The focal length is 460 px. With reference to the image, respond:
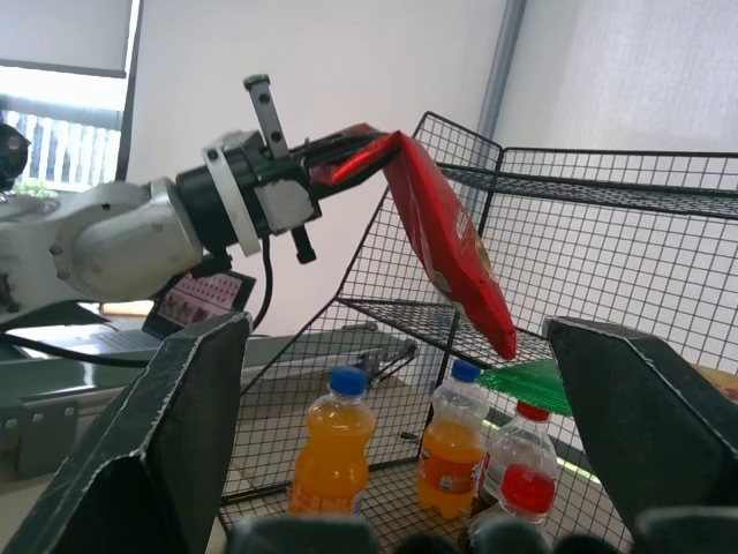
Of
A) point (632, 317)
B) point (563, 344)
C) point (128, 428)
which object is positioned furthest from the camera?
point (632, 317)

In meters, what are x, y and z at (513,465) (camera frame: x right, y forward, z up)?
(0.127, 0.385, -0.160)

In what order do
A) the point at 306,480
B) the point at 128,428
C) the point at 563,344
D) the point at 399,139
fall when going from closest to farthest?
1. the point at 128,428
2. the point at 563,344
3. the point at 399,139
4. the point at 306,480

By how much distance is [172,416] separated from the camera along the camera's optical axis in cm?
6.4

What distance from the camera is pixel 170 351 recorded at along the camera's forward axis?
0.073 m

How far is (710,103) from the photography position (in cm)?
68.4

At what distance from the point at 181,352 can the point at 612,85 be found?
916mm

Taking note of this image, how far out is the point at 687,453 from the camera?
0.210 feet

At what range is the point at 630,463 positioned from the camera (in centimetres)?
7.5

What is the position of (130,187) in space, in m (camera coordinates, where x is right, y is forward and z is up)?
(-0.130, 0.253, 0.050)

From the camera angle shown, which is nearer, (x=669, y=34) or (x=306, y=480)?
(x=306, y=480)

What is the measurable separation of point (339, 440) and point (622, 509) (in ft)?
1.000

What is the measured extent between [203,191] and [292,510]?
0.270 metres

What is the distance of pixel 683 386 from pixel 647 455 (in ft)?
0.045

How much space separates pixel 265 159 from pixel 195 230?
0.057 m

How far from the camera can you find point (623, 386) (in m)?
0.076

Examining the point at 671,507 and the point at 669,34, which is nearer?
the point at 671,507

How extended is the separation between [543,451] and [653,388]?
35.4cm

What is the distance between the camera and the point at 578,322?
0.092m

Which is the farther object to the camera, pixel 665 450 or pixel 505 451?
pixel 505 451

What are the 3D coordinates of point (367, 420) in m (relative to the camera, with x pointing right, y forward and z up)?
(0.003, 0.380, -0.120)

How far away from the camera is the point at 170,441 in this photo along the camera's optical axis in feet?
0.206

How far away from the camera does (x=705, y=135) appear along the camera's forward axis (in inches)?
26.95
